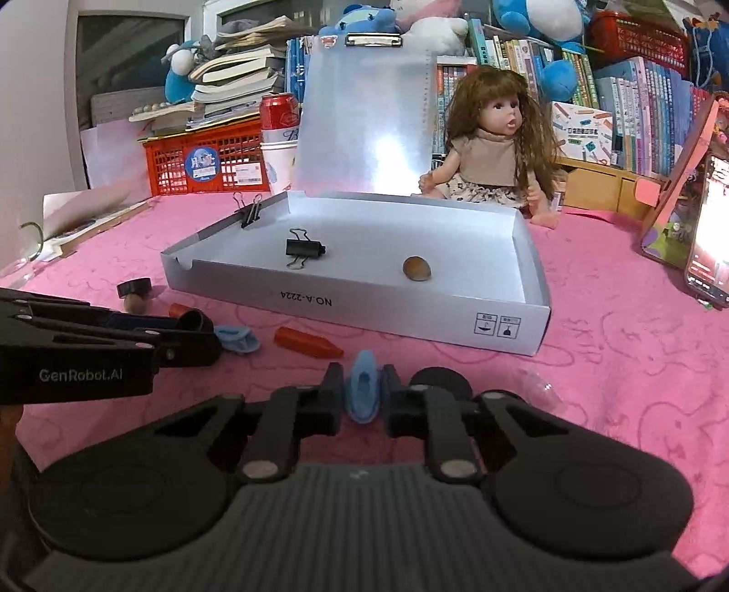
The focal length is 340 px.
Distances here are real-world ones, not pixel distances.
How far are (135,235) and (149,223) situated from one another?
0.060 meters

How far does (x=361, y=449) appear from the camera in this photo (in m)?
0.141

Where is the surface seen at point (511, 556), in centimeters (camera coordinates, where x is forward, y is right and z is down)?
(3.3, 2.1, 3.8)

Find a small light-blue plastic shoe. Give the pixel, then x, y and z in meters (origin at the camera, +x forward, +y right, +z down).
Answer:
[362,392], at (0.132, 0.001, 0.041)

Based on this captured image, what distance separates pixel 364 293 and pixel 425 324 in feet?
0.138

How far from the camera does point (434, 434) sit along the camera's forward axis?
69mm

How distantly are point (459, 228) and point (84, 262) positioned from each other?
501mm

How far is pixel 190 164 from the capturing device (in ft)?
2.157

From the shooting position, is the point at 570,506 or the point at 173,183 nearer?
the point at 570,506

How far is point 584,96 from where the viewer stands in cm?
44.9

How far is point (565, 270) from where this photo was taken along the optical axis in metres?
0.297

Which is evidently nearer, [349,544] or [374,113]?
[349,544]

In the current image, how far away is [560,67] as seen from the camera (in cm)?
40.5

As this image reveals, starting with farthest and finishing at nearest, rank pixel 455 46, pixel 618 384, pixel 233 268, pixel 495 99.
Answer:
pixel 455 46
pixel 495 99
pixel 233 268
pixel 618 384

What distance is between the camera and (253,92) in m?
0.533

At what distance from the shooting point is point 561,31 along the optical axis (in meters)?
0.412

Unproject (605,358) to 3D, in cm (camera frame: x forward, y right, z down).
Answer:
(18.2, 16.5, 4.6)

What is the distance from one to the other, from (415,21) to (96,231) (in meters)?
0.724
